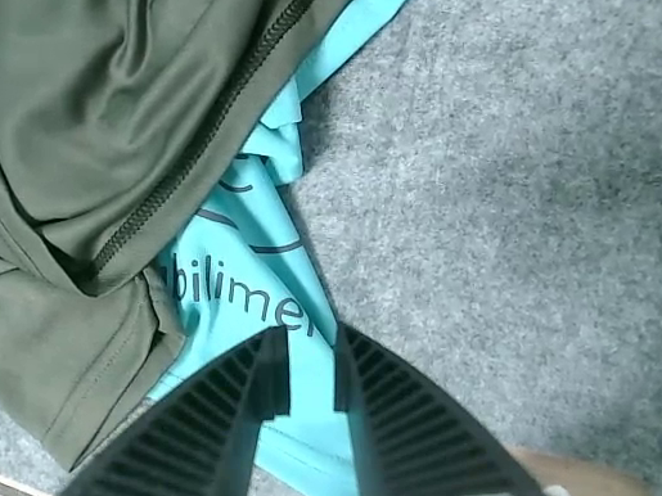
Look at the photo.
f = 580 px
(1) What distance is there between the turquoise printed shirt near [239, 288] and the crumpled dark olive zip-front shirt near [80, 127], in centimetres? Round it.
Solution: 9cm or so.
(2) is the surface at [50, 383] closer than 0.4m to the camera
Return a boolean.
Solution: true
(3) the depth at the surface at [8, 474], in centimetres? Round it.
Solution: It's about 28cm away.
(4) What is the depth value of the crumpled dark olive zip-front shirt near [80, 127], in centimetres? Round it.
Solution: It's roughly 22cm from the lens.
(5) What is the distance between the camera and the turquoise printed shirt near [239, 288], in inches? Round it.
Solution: The turquoise printed shirt near [239, 288] sits about 9in away.
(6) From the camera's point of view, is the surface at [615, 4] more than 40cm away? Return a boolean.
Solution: false
